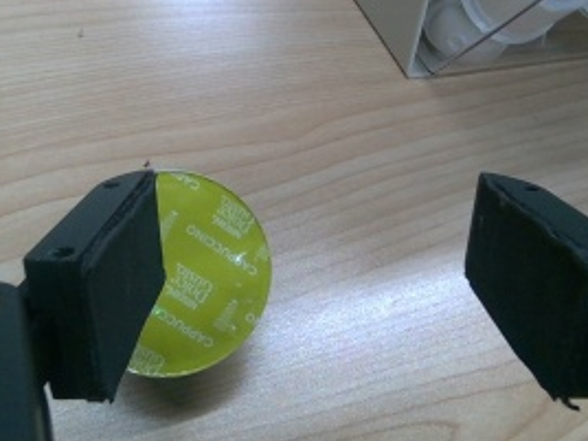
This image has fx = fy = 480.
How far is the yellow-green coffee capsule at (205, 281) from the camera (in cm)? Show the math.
Physical span ≈ 5.0 cm
Edge pixels: (192, 374), (220, 186)
Apparent span = √((220 − 192)² + (374 − 186)²) = 190 px
Depth = focal length × physical span / apparent span = 480 × 5.0 / 190 = 12.6 cm
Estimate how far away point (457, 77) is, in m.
0.241
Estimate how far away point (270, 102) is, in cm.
21.3
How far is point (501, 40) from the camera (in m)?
0.206
